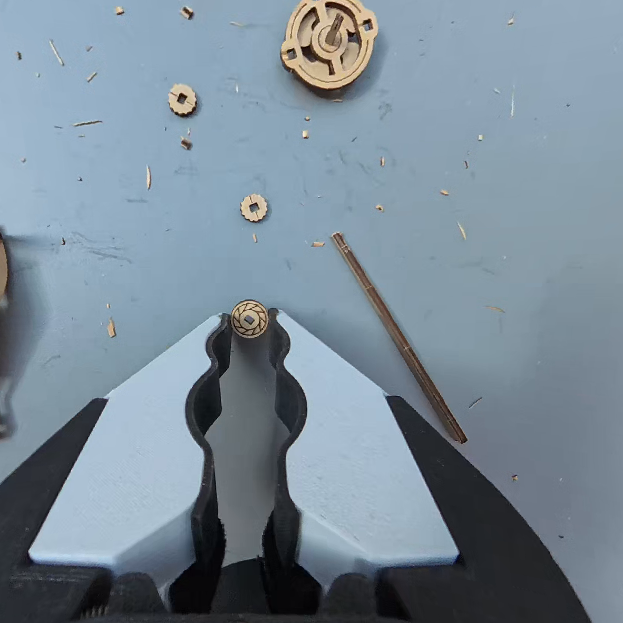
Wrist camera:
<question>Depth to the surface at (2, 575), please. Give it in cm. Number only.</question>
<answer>5.2</answer>
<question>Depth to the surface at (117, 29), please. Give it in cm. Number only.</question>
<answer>14.4</answer>
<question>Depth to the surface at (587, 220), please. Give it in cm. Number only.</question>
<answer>18.4</answer>
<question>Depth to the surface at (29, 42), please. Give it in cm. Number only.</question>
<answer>13.8</answer>
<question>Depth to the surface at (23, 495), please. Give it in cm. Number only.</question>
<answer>6.4</answer>
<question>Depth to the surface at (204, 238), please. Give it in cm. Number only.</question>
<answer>15.4</answer>
